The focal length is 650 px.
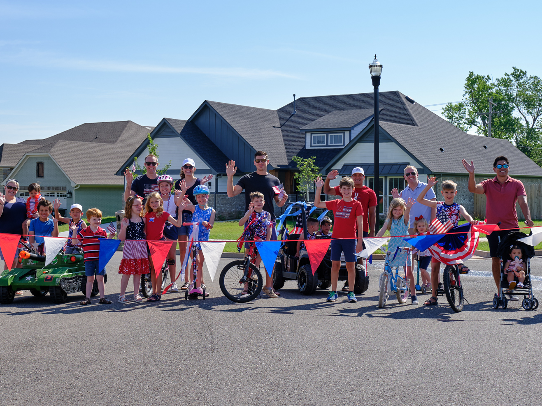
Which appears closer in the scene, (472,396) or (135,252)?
(472,396)

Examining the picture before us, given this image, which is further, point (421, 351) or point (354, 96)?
point (354, 96)

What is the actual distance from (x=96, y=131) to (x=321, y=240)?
51611 millimetres

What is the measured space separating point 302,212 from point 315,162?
3127 centimetres

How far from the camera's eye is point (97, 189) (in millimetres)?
48875

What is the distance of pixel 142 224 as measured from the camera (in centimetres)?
1052

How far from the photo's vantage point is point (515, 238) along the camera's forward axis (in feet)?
30.2

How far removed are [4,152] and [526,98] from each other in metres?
58.8

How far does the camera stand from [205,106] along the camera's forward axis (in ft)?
150

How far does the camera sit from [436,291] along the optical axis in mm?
9707

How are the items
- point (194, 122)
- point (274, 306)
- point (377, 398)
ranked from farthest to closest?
point (194, 122) → point (274, 306) → point (377, 398)

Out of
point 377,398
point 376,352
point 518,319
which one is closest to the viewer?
point 377,398

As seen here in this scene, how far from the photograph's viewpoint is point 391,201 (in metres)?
10.5

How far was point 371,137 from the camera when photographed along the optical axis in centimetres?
3638

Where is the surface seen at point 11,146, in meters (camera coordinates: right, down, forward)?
(-22.97, -5.01, 57.36)

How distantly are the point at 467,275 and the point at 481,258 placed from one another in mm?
4606

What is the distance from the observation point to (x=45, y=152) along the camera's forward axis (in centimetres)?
4860

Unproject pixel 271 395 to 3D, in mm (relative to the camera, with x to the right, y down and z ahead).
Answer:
(3, 1521, 5134)

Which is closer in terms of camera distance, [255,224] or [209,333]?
[209,333]

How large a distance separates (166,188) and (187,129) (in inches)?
1371

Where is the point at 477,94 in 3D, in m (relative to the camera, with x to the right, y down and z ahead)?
(24.16, -12.74, 76.58)

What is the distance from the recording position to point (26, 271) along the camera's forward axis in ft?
34.1

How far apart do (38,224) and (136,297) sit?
2.36 metres
